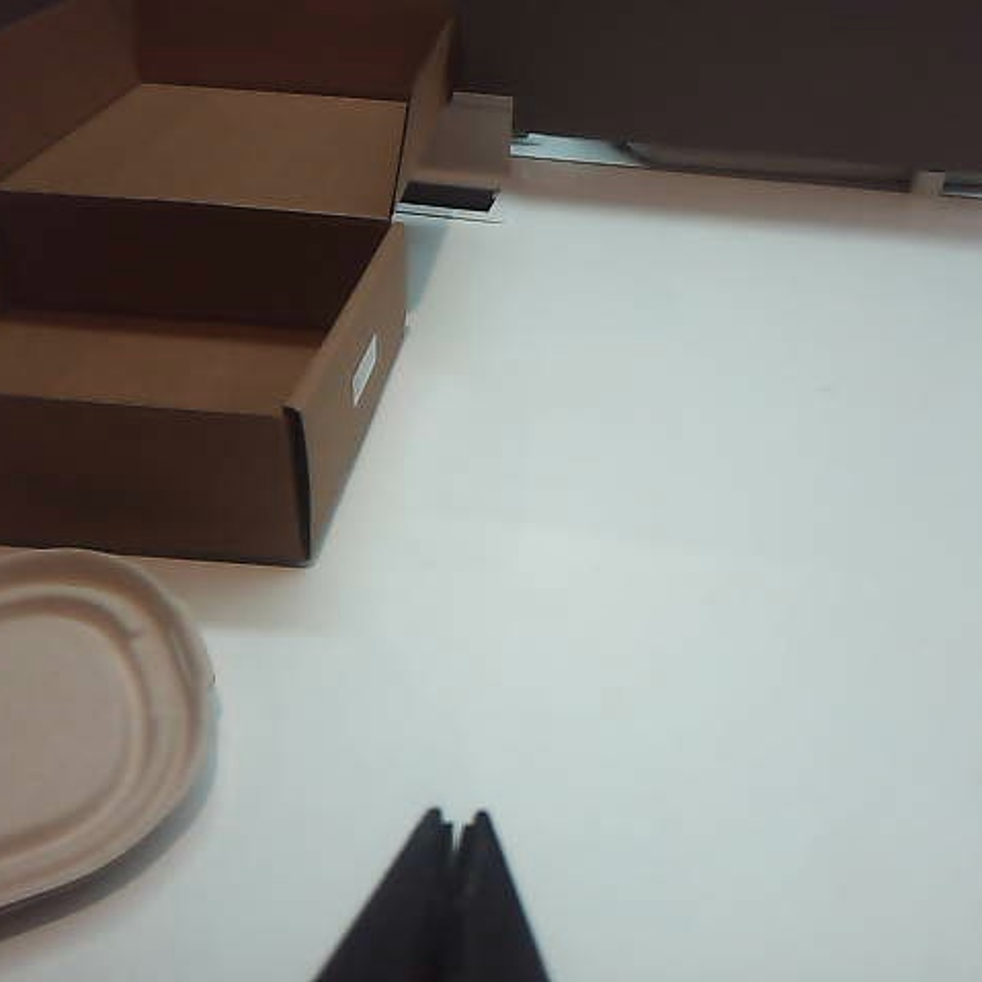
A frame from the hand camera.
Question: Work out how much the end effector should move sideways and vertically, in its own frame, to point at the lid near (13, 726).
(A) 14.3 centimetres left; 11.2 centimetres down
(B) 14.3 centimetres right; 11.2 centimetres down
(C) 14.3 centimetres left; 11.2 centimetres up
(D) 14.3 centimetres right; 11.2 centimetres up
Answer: A

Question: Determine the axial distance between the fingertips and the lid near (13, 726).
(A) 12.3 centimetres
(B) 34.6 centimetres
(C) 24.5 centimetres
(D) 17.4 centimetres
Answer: A

